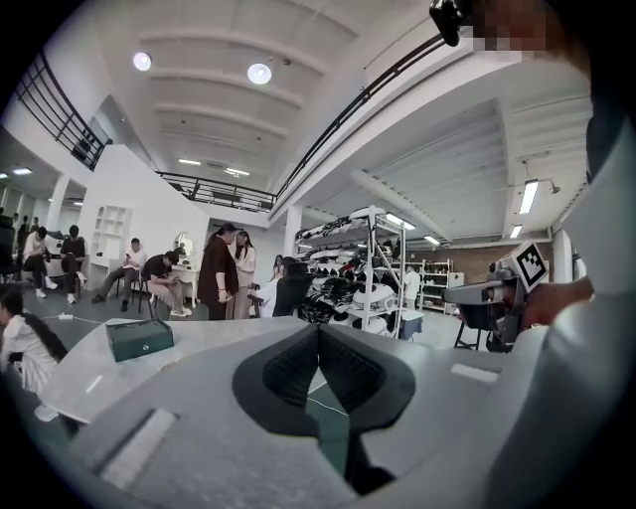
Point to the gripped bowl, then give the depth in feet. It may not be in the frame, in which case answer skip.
skip
At which pixel can you see the tabletop, and how far away, in feet? It may not be in the frame, in which case answer skip.
(205, 337), 1.8 feet
